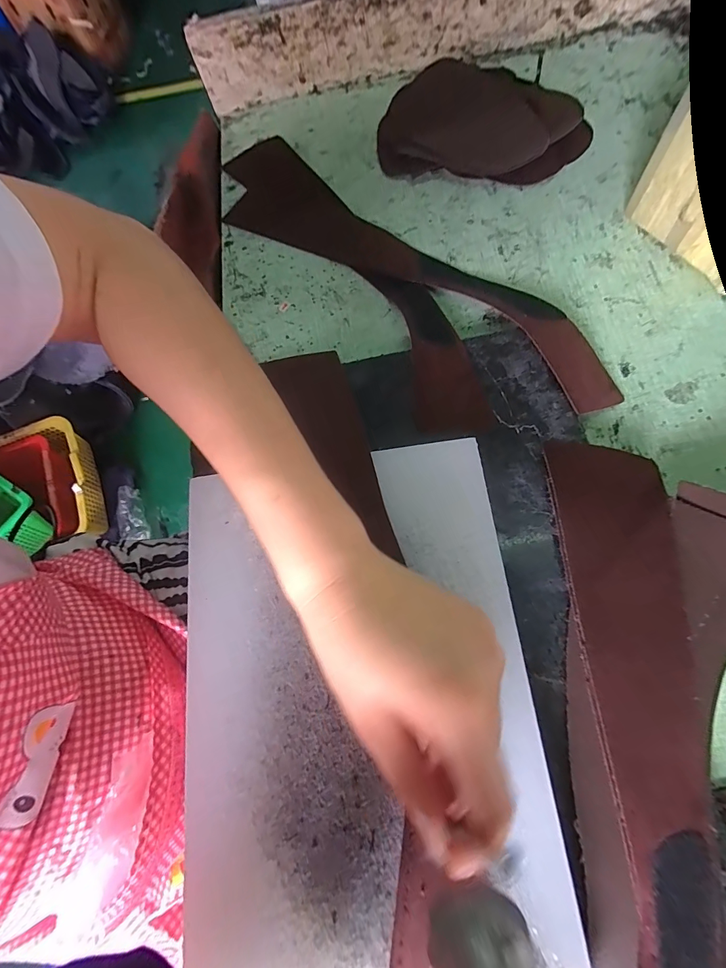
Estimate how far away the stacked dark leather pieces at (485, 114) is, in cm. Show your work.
Endpoints: (379, 122), (593, 135)
Physical span ≈ 21.9 cm
Span in the image = √((593 - 379)² + (135 - 122)²) = 214 px
Focal length ≈ 380 px
Depth = focal length × physical span / span in the image = 380 × 21.9 / 214 = 38.9 cm
